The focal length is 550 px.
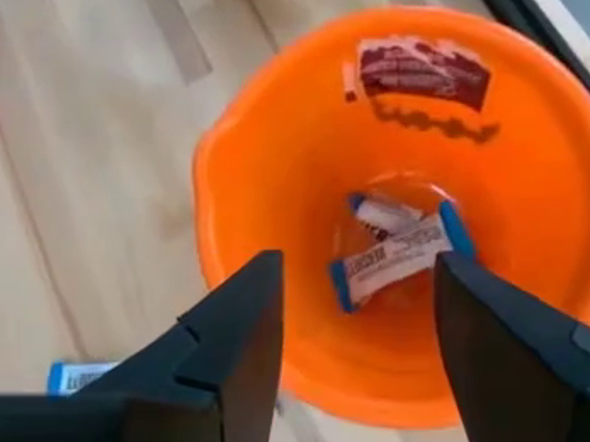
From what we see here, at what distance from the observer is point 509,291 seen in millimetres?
84

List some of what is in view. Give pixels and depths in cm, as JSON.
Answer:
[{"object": "blue-and-white bar", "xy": [393, 252], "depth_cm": 30.9}]

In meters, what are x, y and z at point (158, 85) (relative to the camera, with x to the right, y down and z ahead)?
(-0.099, -0.099, 0.403)

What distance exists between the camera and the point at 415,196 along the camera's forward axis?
0.331m

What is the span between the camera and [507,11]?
1.132 feet

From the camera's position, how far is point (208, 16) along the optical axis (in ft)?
1.333

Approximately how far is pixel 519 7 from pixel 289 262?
223 millimetres

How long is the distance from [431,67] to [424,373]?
138 mm

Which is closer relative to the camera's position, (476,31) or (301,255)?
(476,31)

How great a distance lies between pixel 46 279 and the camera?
392 mm

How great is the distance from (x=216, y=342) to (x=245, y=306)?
0.036 feet

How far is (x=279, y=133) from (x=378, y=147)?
8.2cm

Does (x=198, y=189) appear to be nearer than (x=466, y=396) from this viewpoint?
No

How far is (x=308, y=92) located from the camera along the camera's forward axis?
259 mm

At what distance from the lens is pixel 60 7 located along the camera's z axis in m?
0.437

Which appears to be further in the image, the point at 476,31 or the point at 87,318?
the point at 87,318

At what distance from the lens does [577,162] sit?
21.2 cm

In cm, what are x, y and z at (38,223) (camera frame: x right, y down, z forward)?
(-18.2, 0.1, 40.2)
